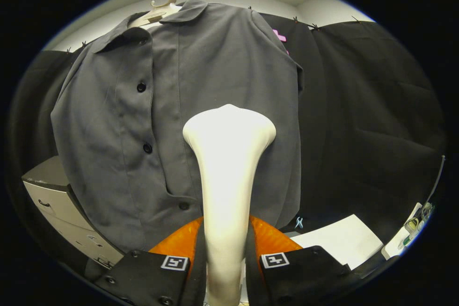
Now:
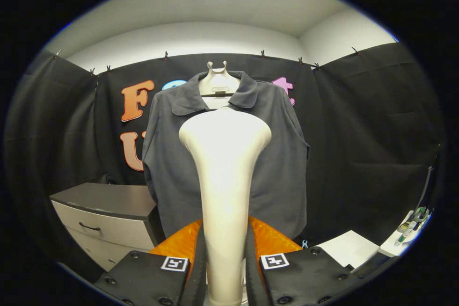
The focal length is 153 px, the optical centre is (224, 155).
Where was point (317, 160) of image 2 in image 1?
[316, 124]
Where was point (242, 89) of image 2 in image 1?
[184, 8]
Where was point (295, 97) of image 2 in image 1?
[290, 52]
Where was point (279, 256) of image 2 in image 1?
on the gripper
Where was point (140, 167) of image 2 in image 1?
hidden
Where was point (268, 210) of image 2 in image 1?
hidden
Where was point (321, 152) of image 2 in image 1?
[321, 115]
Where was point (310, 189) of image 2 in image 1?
[307, 158]
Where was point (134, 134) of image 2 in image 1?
hidden
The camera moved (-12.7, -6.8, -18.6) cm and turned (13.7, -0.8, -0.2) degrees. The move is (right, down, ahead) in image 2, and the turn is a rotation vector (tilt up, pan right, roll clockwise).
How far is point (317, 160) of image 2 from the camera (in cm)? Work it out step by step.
Match in image 1: (316, 124)
Lens distortion: too large to triangulate
Depth ≈ 108.0 cm
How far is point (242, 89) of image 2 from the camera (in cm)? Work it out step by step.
Match in image 1: (184, 8)
Lens distortion: too large to triangulate
Depth ≈ 39.8 cm
